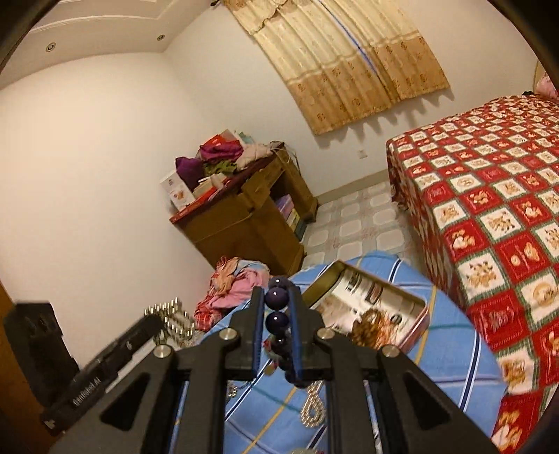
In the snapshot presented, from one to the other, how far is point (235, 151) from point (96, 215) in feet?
3.663

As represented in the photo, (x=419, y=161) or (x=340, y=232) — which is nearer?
(x=419, y=161)

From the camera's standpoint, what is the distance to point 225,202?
1218 mm

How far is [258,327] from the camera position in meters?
0.086

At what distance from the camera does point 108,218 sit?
100.4 centimetres

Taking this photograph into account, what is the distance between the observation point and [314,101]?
1644mm

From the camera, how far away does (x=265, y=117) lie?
1.911m

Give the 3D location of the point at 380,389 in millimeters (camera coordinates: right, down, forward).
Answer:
(38, 53, 54)

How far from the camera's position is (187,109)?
179.7cm

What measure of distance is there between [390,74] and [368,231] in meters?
1.382

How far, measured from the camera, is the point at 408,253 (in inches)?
42.85

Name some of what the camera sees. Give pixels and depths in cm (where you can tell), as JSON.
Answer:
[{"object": "dark bead bracelet", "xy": [276, 319]}, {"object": "open tin", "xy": [416, 306], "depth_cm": 23.8}]

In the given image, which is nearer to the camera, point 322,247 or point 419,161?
point 419,161

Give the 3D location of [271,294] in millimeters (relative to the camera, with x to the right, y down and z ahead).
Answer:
(-1, 32, 118)

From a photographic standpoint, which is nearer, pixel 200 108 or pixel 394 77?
pixel 394 77

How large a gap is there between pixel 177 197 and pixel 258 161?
63.0 cm

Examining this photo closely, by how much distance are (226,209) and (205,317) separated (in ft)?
2.231

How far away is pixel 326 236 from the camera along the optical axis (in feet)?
5.728
